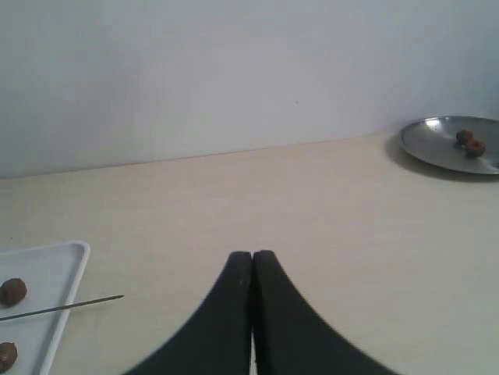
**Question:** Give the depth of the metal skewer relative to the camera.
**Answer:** 0.406 metres

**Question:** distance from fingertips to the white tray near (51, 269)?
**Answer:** 0.413 metres

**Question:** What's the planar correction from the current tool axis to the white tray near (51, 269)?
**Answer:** left by 0.229 metres, down by 0.191 metres

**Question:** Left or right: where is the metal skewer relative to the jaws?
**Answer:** left

